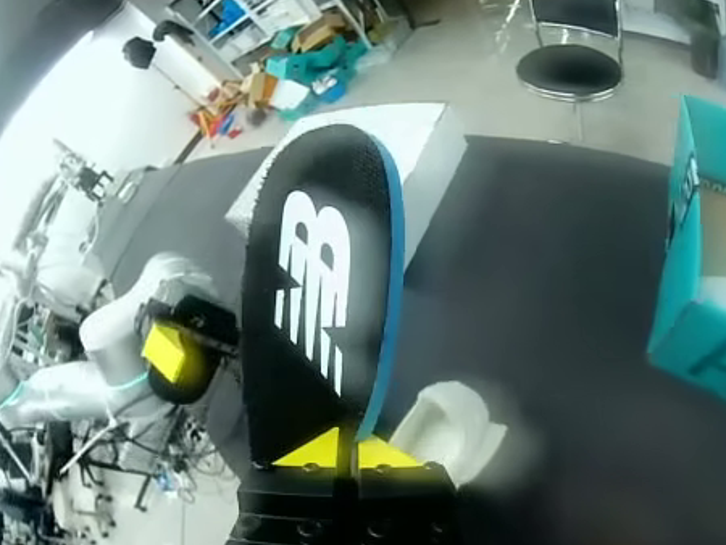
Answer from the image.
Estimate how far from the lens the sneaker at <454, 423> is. approximately 10.1 inches
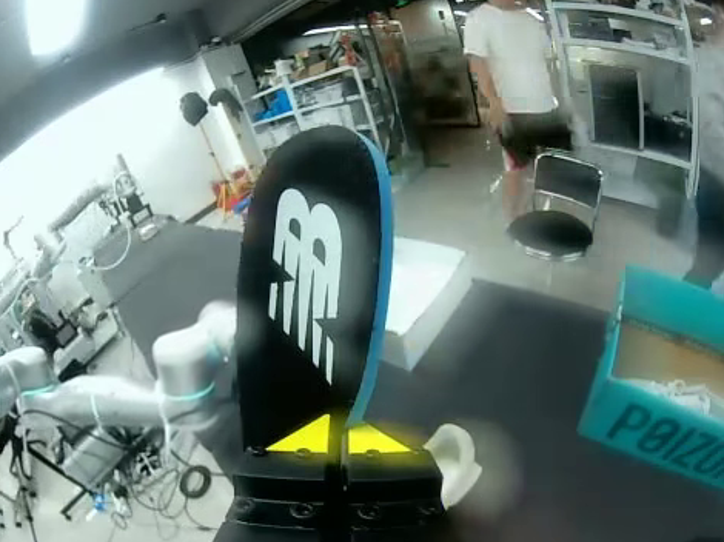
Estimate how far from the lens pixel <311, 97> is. approximately 141.4 inches
